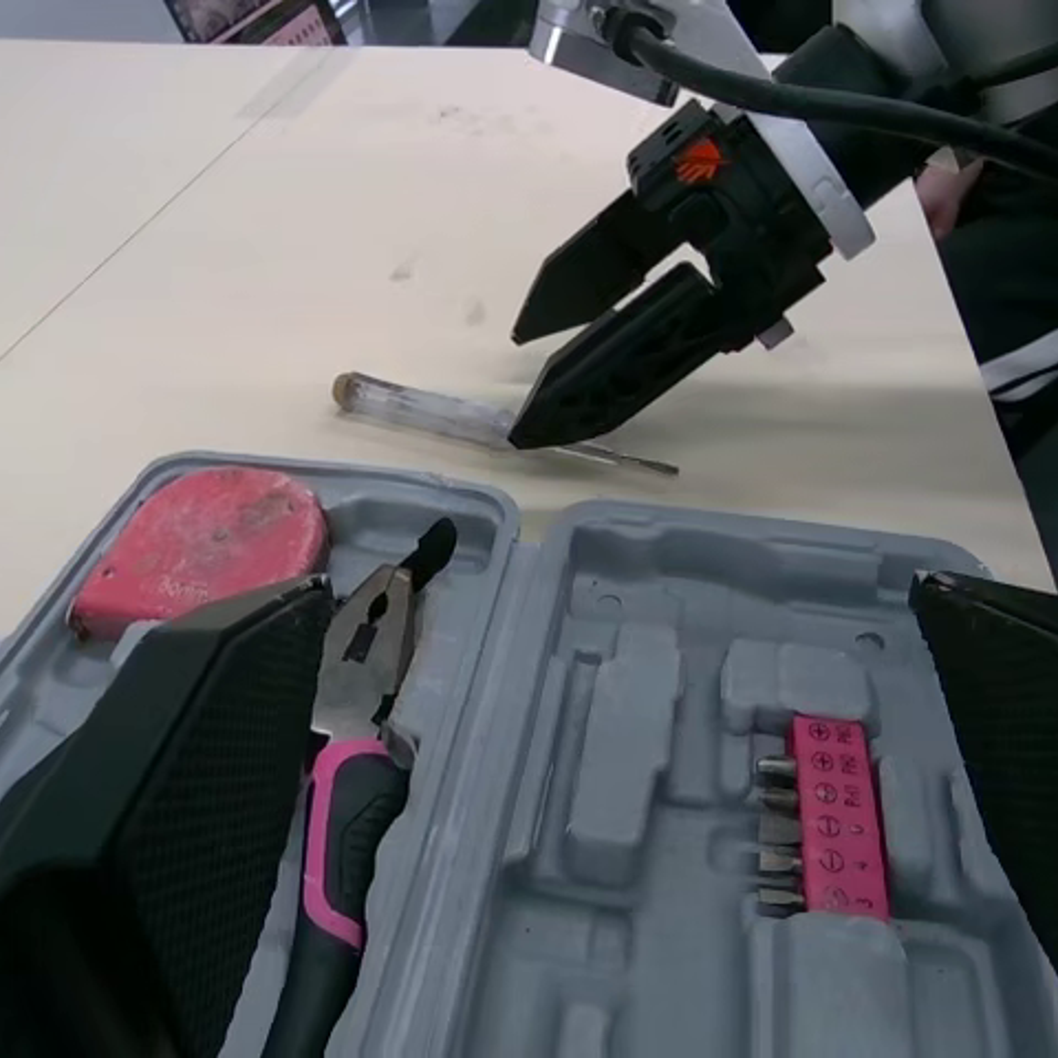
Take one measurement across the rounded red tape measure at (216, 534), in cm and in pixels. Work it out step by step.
Physical size: about 6.5 cm
Endpoints: (86, 578), (318, 500)
Apparent size = sqrt((318 - 86)^2 + (578 - 500)^2) = 245 px
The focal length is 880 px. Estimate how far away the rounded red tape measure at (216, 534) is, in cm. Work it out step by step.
Distance from the camera = focal length * physical size / apparent size = 880 * 6.5 / 245 = 23.3 cm
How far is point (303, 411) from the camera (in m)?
0.323
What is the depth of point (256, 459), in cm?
27.8
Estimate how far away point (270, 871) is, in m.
0.081
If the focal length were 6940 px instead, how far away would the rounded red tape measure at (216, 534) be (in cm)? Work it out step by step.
Distance from the camera = focal length * physical size / apparent size = 6940 * 6.5 / 245 = 184.1 cm
